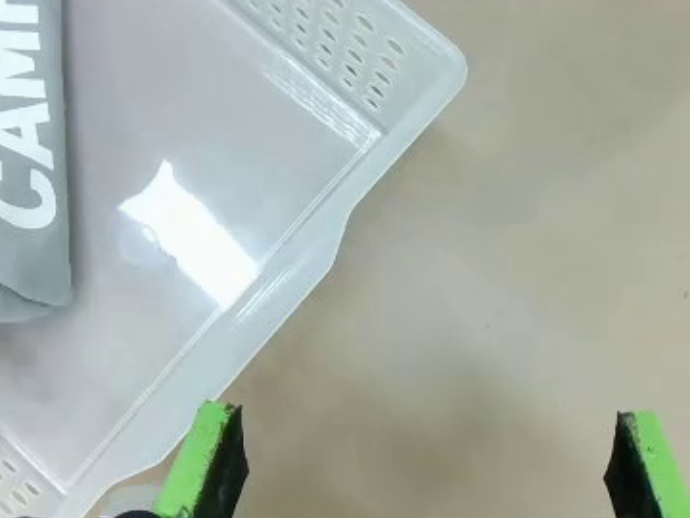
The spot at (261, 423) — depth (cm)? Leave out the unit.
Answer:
25.6
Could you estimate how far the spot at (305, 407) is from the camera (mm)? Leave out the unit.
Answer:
257
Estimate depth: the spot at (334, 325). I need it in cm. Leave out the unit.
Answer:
26.1
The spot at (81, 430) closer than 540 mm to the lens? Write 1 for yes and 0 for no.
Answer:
1
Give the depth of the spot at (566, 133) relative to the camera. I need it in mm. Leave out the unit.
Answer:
274
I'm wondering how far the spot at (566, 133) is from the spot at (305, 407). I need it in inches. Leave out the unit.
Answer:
6.0
